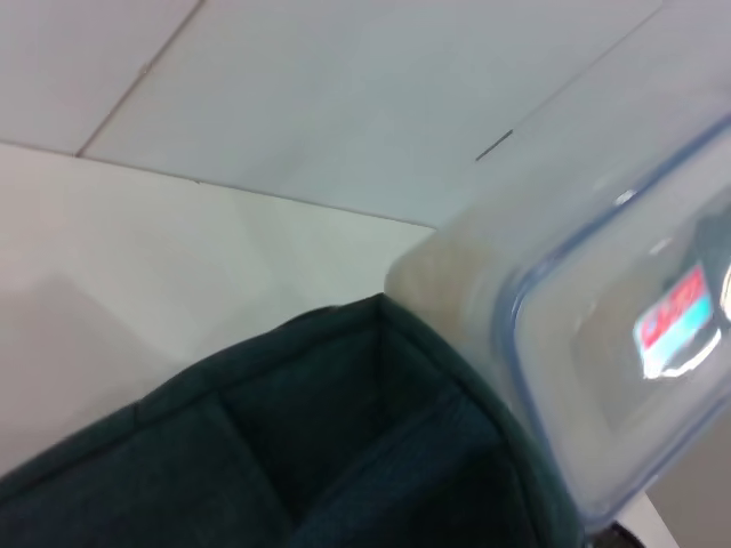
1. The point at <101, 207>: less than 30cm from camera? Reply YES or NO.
NO
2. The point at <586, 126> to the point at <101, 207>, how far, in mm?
Approx. 512mm
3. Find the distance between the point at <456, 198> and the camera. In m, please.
Approx. 0.753m
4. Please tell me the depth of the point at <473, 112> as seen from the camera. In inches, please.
Approx. 23.6in
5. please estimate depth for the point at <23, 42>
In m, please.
Approx. 0.340m
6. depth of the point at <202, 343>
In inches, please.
Approx. 16.6in
